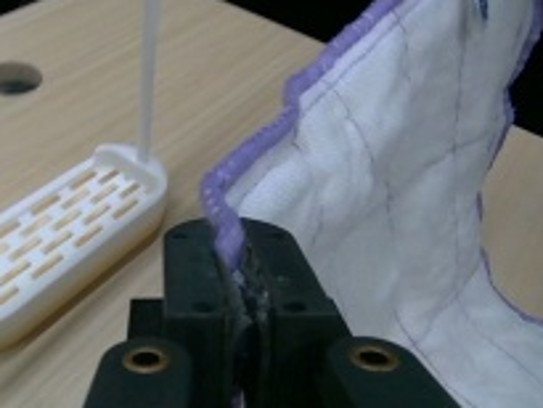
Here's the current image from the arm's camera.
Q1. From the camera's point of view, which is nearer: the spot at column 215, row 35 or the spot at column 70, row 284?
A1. the spot at column 70, row 284

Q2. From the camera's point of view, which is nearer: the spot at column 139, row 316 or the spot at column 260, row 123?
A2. the spot at column 139, row 316

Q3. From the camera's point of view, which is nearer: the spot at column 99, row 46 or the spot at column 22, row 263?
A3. the spot at column 22, row 263

